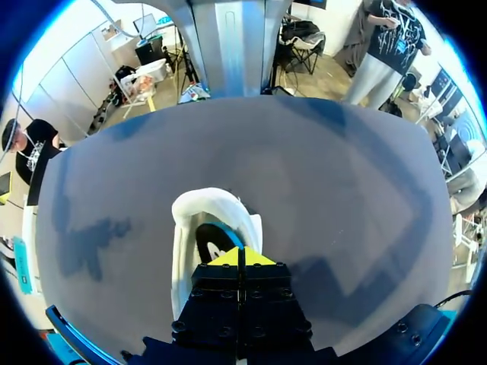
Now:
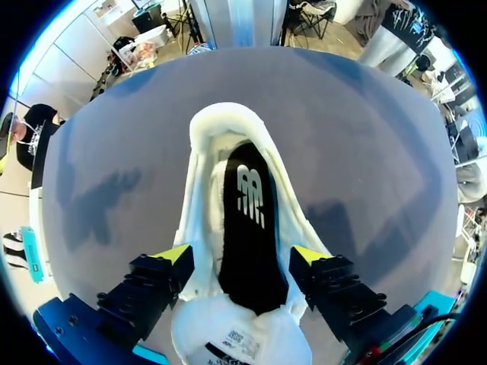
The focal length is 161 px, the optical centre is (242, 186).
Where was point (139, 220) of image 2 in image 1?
[130, 264]
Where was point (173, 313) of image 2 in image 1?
hidden
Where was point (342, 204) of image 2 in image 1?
[324, 259]
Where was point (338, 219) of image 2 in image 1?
[322, 269]
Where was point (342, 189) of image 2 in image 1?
[326, 241]
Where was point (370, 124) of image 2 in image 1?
[356, 170]
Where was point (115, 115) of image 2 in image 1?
[110, 157]
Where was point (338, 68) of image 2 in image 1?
[324, 114]
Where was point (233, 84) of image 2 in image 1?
[221, 139]
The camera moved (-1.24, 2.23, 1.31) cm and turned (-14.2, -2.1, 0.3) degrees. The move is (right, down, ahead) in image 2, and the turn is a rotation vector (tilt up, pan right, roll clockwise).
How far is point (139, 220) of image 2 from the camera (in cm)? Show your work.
Match in image 1: (130, 264)
Lens distortion: too large to triangulate
Depth ~ 20.2 cm
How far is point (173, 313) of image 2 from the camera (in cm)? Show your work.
Match in image 1: hidden, so can't triangulate
Depth ~ 18.1 cm
